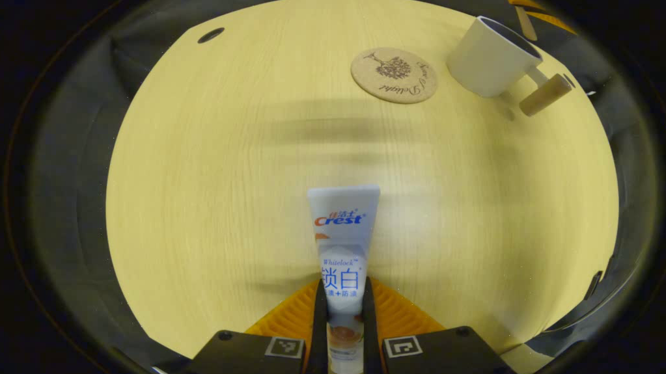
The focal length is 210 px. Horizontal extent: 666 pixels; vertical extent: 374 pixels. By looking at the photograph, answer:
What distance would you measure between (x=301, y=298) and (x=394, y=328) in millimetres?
61

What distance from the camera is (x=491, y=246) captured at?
16.3cm

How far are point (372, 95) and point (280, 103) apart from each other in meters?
0.09

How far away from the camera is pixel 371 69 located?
0.627 feet

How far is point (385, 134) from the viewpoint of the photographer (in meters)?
0.18

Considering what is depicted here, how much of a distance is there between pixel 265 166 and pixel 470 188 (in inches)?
7.87

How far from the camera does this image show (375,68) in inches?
7.53

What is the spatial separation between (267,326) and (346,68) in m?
0.26

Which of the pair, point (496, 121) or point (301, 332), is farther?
point (496, 121)

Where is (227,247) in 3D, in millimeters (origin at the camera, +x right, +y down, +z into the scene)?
(-103, 65, 176)

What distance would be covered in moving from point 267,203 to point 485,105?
0.28 metres

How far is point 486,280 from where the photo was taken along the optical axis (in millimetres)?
157

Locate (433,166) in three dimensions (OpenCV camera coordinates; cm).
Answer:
(9.4, -2.3, 17.9)

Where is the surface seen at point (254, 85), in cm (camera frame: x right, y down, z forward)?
(-8.9, -13.2, 20.0)

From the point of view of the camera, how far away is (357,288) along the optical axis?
0.339 ft

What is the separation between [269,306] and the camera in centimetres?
16.3

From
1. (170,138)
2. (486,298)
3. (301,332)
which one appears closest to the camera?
(301,332)

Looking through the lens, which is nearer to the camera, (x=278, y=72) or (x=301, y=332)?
(x=301, y=332)

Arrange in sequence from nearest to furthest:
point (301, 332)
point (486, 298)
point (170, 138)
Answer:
point (301, 332) → point (486, 298) → point (170, 138)

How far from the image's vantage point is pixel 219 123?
0.19 meters

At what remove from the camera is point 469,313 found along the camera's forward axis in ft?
0.49

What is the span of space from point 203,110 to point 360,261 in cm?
24.5
